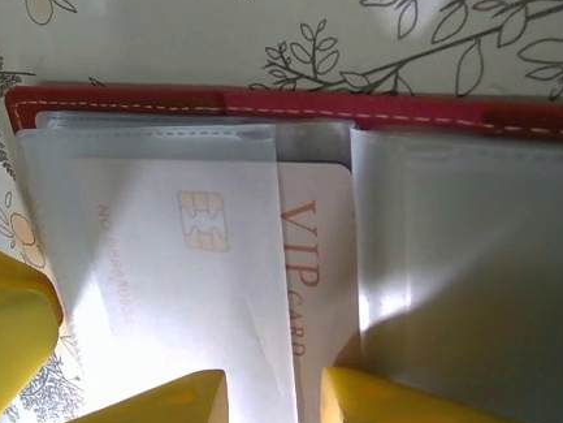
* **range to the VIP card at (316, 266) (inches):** 3.5
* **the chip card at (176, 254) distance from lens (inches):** 4.1
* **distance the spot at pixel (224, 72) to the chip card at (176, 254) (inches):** 1.6
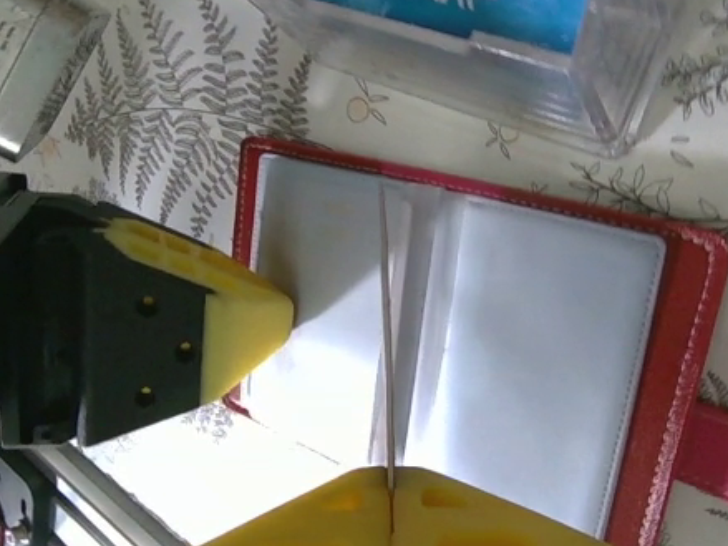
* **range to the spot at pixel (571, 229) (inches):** 6.4
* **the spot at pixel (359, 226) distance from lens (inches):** 7.9
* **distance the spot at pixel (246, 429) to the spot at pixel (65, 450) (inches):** 6.1
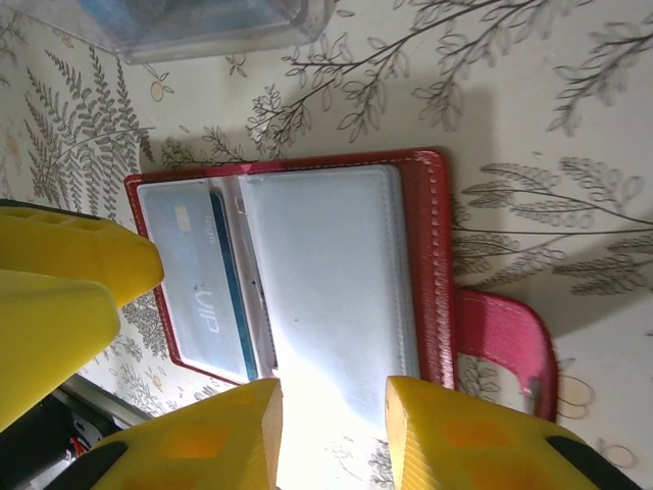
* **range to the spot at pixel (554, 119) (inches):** 3.6
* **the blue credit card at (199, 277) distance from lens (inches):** 7.0
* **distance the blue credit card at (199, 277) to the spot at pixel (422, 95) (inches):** 4.8
